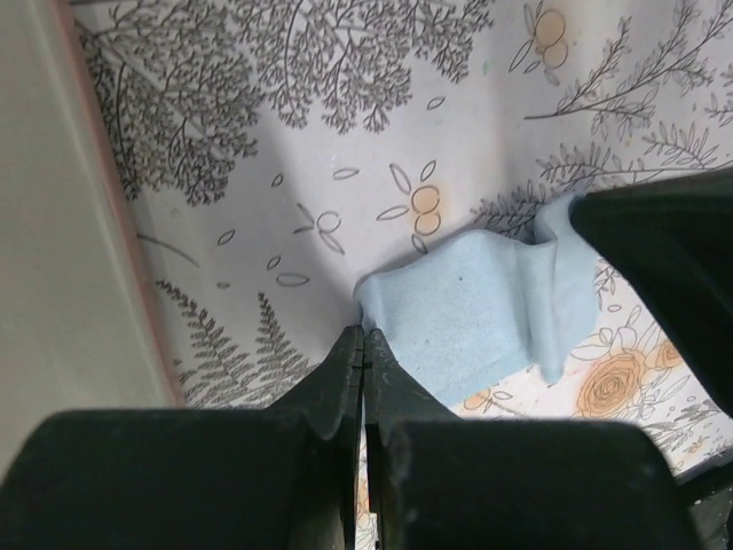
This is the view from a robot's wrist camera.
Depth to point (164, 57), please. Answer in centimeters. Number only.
10.3
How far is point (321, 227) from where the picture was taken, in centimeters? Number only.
13.3
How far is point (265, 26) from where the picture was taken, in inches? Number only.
4.2
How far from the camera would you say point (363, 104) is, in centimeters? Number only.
12.2
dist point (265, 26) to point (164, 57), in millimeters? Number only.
25
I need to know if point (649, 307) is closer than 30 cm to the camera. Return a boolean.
True
